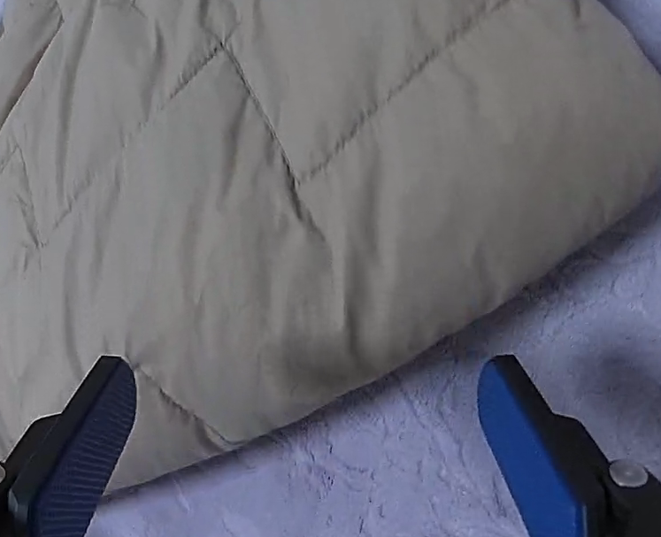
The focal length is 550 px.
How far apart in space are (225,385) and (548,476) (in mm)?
112

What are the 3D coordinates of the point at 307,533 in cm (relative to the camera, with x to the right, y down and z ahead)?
(-0.9, 11.8, 22.3)

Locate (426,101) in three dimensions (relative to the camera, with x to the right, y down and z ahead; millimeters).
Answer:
(24, -41, 128)

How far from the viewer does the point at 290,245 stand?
14.9 cm

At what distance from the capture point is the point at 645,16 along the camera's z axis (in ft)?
0.468

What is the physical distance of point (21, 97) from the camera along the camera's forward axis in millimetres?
228

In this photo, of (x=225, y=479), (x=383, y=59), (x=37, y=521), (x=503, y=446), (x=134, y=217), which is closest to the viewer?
(x=37, y=521)

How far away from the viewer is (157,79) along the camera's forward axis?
176 mm

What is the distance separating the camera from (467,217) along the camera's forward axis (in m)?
0.130

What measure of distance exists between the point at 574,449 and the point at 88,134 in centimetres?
19.5

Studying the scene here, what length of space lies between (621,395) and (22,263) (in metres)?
0.248

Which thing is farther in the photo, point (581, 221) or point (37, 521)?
point (581, 221)

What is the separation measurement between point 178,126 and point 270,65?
1.53 inches

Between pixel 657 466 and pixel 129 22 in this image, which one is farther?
pixel 129 22

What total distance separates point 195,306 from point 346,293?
0.166 feet

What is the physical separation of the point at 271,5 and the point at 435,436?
15.7 centimetres

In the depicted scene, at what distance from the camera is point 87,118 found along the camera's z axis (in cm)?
19.6

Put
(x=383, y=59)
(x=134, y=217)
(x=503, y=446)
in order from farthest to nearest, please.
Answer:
(x=134, y=217) > (x=383, y=59) > (x=503, y=446)

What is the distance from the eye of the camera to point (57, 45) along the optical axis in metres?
0.214

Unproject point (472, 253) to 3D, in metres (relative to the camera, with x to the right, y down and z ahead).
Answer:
(0.036, -0.003, 0.134)

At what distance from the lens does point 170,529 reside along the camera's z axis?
285mm

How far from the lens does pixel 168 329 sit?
171 millimetres
